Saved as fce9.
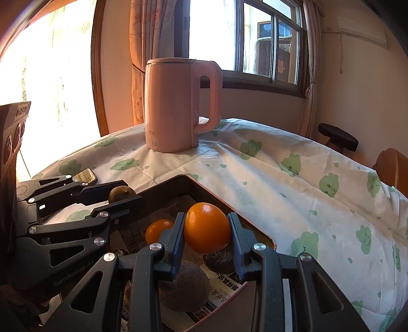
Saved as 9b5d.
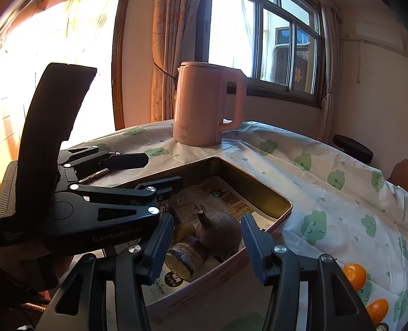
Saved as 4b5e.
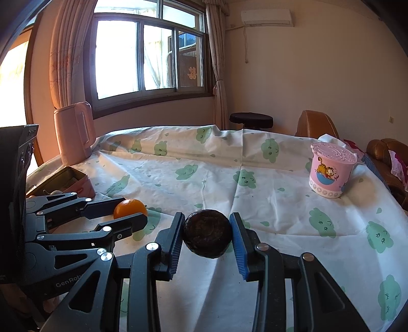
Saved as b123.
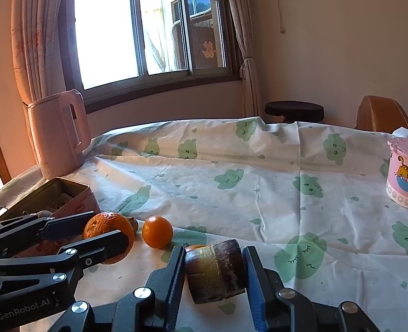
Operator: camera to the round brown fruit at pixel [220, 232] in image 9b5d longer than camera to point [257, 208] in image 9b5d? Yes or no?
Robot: No
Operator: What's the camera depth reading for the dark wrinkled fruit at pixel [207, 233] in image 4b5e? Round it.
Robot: About 10 cm
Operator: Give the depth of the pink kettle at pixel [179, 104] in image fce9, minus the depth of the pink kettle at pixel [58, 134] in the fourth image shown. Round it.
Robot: -16 cm
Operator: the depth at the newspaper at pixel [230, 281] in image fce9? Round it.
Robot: About 13 cm
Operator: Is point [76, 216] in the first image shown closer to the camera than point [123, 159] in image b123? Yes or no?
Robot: Yes
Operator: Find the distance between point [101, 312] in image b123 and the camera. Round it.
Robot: About 6 cm
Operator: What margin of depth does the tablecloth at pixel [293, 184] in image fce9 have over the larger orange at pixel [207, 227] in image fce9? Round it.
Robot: About 16 cm
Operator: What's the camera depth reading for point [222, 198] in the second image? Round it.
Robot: About 24 cm
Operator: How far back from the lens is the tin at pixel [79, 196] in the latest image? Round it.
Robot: About 26 cm
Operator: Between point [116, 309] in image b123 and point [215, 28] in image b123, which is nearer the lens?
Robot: Point [116, 309] in image b123
